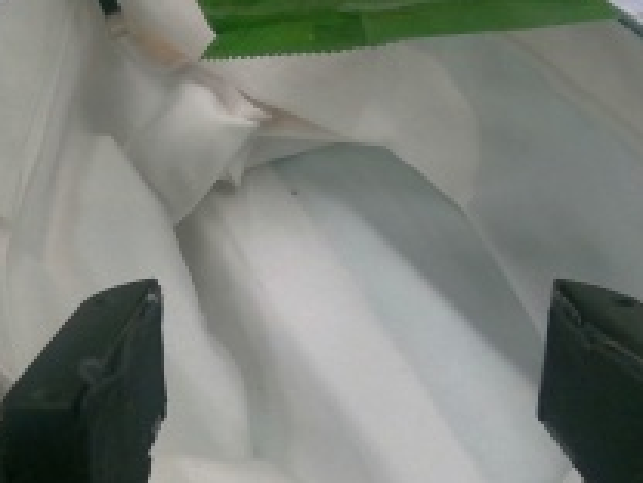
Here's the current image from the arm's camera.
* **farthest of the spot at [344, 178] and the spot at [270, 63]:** The spot at [344, 178]
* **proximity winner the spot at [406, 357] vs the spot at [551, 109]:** The spot at [551, 109]
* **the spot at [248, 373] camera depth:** 26.1 cm
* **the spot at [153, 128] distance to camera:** 27.9 cm
